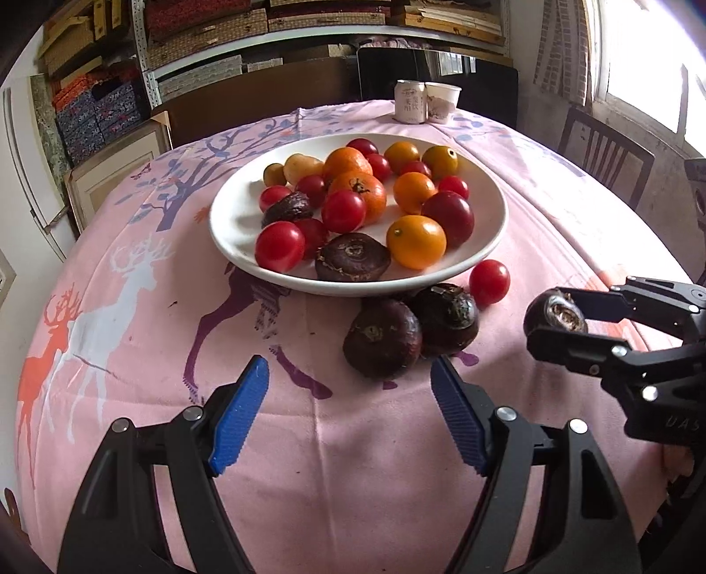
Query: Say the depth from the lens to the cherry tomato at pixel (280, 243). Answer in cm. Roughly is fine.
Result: about 15 cm
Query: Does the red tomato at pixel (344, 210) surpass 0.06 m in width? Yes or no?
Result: no
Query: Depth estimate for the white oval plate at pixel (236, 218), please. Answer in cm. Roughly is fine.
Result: about 22 cm
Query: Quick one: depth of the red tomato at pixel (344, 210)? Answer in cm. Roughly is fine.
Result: about 17 cm
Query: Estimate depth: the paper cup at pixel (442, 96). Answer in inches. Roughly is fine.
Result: about 16 in
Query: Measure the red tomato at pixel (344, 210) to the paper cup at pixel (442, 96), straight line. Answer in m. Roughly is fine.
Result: about 0.45 m
